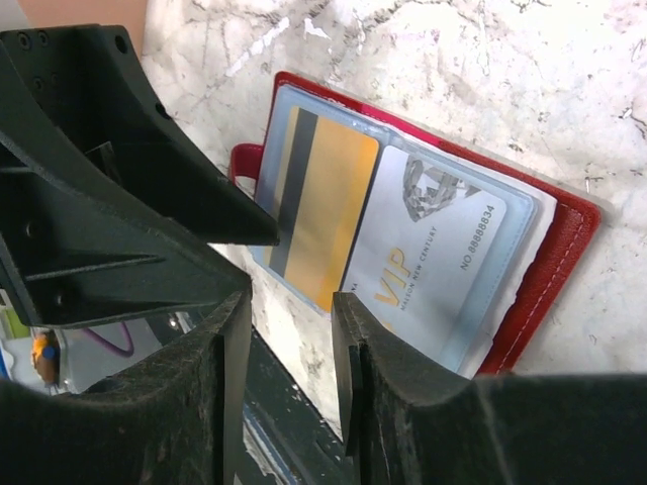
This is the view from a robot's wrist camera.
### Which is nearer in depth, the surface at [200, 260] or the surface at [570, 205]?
For the surface at [200, 260] versus the surface at [570, 205], closer to the camera is the surface at [570, 205].

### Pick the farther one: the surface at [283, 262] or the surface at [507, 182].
When the surface at [283, 262] and the surface at [507, 182] are compared by camera distance, the farther is the surface at [283, 262].

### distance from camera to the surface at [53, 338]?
The surface at [53, 338] appears at a camera distance of 0.746 metres.

